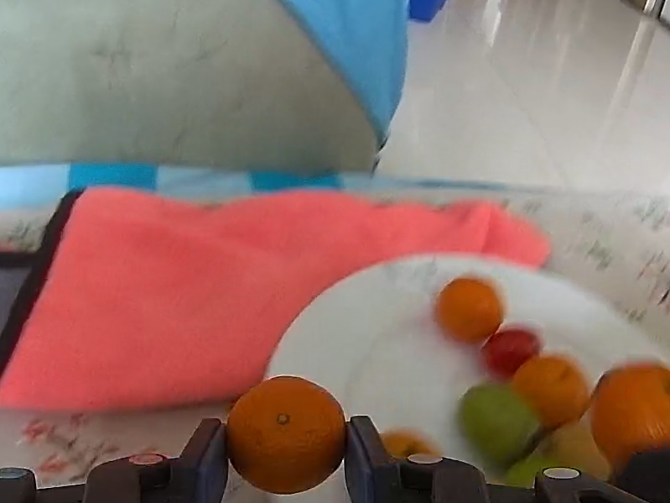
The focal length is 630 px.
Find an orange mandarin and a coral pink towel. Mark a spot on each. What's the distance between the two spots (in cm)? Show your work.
Orange mandarin: at (287, 432), depth: about 13.9 cm
Coral pink towel: at (190, 306), depth: about 25.0 cm
Gap across the image: about 4.6 cm
Depth gap = 25.0 - 13.9 = 11.1 cm
Straight-line distance = sqrt(gap across the image^2 + depth gap^2) = sqrt(4.6^2 + 11.1^2) = 12.0 cm
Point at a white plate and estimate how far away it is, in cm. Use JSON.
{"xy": [333, 332], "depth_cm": 26.1}
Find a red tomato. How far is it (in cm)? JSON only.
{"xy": [511, 348], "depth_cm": 25.5}
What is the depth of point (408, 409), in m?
0.246
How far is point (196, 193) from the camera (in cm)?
36.4
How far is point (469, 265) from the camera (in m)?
0.304
